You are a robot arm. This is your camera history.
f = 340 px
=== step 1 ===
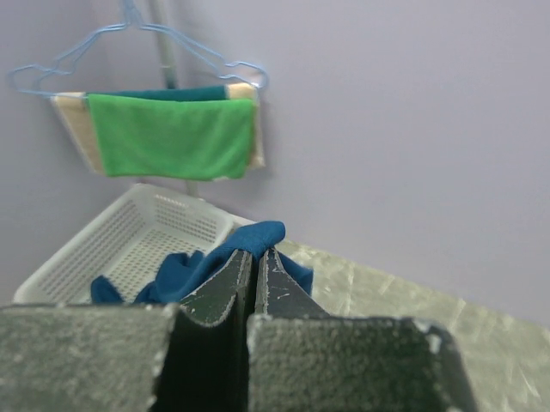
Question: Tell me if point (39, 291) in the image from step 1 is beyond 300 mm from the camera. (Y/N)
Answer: Y

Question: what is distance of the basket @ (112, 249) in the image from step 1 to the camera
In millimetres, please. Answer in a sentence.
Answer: The z-distance from the camera to the basket @ (112, 249) in the image from step 1 is 748 mm.

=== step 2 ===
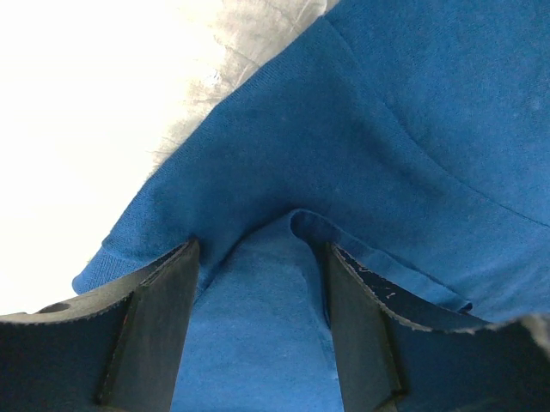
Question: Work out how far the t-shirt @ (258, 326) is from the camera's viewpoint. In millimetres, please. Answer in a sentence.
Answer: The estimated depth of the t-shirt @ (258, 326) from the camera is 180 mm.

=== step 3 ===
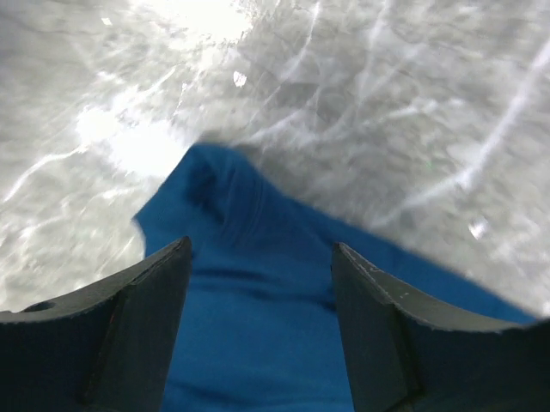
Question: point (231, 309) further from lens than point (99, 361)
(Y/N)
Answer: Y

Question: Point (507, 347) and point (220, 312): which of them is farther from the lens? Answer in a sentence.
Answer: Of point (507, 347) and point (220, 312), the more distant from the viewpoint is point (220, 312).

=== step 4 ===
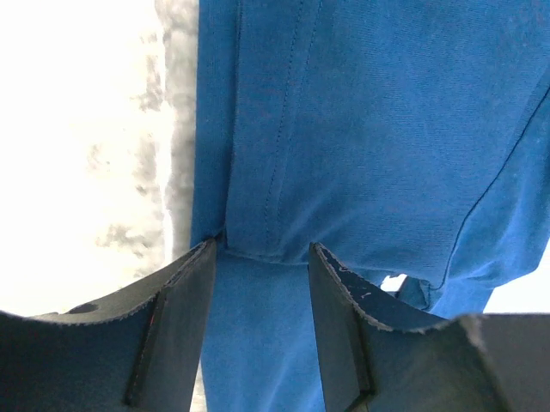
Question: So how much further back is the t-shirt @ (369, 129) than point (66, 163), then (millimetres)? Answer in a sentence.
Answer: The distance from the camera to the t-shirt @ (369, 129) minus the distance to point (66, 163) comes out to 31 mm.

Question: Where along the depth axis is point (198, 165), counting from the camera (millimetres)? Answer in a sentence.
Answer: The distance from the camera to point (198, 165) is 133 mm.

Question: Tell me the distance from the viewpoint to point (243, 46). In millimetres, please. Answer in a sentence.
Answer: Point (243, 46) is at a depth of 120 mm.

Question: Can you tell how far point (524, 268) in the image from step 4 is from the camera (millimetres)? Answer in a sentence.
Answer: The photo places point (524, 268) in the image from step 4 at a depth of 219 mm.

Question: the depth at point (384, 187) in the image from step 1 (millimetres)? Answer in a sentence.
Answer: Looking through the camera, point (384, 187) in the image from step 1 is about 622 mm away.

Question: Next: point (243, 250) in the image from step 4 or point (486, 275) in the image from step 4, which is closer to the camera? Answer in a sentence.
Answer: Looking at point (243, 250) in the image from step 4 and point (486, 275) in the image from step 4, the camera sits closer to point (243, 250) in the image from step 4.

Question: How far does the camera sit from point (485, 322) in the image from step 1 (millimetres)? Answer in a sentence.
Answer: Measured from the camera, point (485, 322) in the image from step 1 is 679 mm away.

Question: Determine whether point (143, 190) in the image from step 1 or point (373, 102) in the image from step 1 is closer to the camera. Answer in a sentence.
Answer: Of point (143, 190) in the image from step 1 and point (373, 102) in the image from step 1, the lower depth value goes to point (373, 102) in the image from step 1.

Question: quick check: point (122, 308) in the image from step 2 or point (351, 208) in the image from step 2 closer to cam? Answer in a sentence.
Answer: Of point (122, 308) in the image from step 2 and point (351, 208) in the image from step 2, nearest the camera position is point (122, 308) in the image from step 2.

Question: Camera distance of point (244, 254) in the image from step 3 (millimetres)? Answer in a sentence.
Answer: The distance between the lens and point (244, 254) in the image from step 3 is 209 mm.

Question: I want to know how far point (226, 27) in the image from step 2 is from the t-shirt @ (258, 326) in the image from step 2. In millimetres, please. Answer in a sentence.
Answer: In the real scene, point (226, 27) in the image from step 2 and the t-shirt @ (258, 326) in the image from step 2 are separated by 142 mm, point to point.

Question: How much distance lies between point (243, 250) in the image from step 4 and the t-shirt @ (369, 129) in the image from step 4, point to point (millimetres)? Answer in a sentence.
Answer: From point (243, 250) in the image from step 4 to the t-shirt @ (369, 129) in the image from step 4 it is 78 mm.

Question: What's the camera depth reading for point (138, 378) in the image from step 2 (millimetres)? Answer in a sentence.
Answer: The camera sees point (138, 378) in the image from step 2 at a depth of 86 mm.

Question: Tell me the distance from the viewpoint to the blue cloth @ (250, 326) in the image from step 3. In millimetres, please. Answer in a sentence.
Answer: The depth of the blue cloth @ (250, 326) in the image from step 3 is 226 mm.

